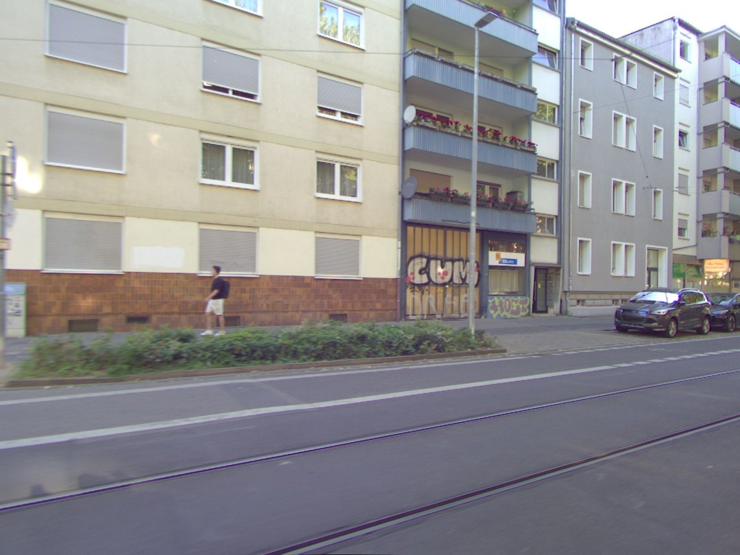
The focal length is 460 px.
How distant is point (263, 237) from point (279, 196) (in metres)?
1.45

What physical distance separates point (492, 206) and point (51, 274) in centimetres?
1642

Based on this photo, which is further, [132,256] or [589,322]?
[589,322]

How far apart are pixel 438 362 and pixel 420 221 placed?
10.2m

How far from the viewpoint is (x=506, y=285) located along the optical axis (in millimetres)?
21978

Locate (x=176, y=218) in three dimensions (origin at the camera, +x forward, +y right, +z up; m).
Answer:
(13.46, -5.84, 1.69)

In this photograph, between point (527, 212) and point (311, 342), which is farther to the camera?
point (527, 212)

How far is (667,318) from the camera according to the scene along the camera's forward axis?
661 inches

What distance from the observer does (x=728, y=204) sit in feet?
101

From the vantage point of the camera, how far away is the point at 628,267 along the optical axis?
88.4 ft

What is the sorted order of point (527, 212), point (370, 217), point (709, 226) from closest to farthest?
point (370, 217) → point (527, 212) → point (709, 226)

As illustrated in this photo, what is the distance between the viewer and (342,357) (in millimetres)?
9621

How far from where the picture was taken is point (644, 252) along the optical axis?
97.5ft

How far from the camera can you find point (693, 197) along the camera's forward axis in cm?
3121

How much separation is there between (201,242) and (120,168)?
2.99 metres

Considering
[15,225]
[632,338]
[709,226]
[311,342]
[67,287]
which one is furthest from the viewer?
[709,226]

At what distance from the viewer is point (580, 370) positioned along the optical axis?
8.37m

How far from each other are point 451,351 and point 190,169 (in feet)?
30.5

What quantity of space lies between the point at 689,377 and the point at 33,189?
15028 mm

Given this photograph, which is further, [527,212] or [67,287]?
[527,212]

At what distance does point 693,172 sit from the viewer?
1230 inches

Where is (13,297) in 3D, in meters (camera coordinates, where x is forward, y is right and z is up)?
(10.99, -8.97, -0.48)

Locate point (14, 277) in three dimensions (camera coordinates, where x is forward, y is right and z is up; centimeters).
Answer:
(1126, -915, 0)
